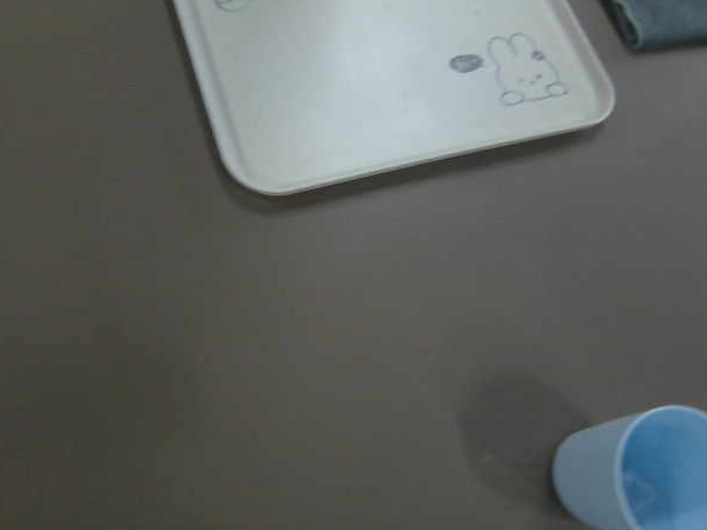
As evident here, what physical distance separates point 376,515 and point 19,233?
27.2 centimetres

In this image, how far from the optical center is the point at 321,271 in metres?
0.356

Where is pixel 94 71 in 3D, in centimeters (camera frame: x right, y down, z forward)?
(-17.8, -13.3, 37.6)

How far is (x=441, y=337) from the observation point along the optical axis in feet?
1.164

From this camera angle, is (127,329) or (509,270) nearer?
(127,329)

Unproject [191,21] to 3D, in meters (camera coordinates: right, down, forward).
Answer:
(-0.117, -0.176, 0.395)

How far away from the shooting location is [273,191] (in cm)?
35.8

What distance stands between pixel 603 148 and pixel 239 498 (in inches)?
14.07

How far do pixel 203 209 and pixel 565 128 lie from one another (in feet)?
0.887

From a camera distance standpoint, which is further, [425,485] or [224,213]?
[224,213]

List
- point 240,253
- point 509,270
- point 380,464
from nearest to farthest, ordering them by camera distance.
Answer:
point 380,464 → point 240,253 → point 509,270

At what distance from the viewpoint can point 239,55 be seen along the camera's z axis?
39.6cm

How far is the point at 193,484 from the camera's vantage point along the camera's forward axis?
30.6cm

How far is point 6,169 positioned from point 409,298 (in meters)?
0.269

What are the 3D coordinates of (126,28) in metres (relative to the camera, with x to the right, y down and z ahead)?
(-0.162, -0.169, 0.390)

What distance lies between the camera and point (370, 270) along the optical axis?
1.186 feet

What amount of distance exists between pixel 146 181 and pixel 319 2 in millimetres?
195

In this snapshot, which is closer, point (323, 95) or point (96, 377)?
point (96, 377)

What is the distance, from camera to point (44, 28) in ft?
1.246

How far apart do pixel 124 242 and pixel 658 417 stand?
1.050ft

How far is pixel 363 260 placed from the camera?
363 mm

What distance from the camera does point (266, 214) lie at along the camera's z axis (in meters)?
0.362

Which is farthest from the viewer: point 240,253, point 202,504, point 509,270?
point 509,270
